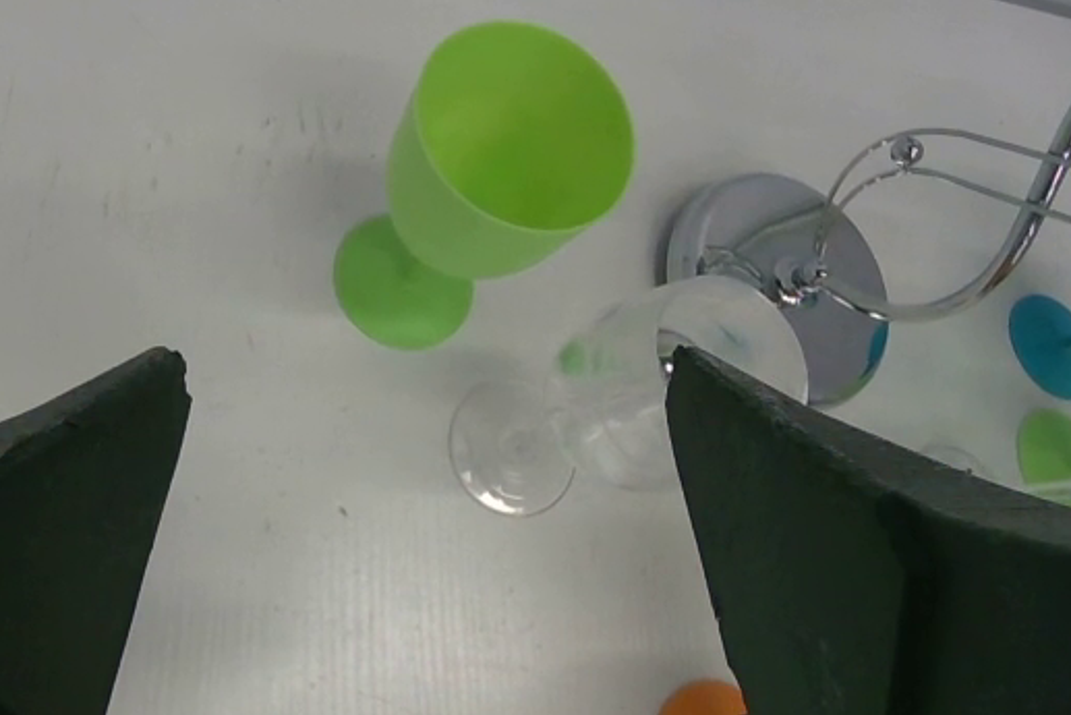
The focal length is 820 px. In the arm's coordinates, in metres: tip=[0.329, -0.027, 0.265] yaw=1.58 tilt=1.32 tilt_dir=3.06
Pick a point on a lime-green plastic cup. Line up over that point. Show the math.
Lime-green plastic cup: pixel (512, 150)
Going straight down, the gripper lands at: (264, 522)
Error right in the image ≈ 0.077 m
Error up in the image ≈ 0.141 m
Image right, in the arm's axes = (cos(yaw), sin(yaw)) = (cos(1.58), sin(1.58)) = (-0.009, 1.000)
Image up, in the arm's axes = (-sin(yaw), cos(yaw)) = (-1.000, -0.009)
Move = error right · image right + error up · image up = 0.077 · (-0.009, 1.000) + 0.141 · (-1.000, -0.009) = (-0.142, 0.076) m
New position = tip + move = (0.329, -0.027) + (-0.142, 0.076) = (0.187, 0.049) m
Distance to move = √((-0.142)² + 0.076²) = 0.161 m
Lined up before moving (within 0.02 m)? 0.161 ≥ 0.02, so no
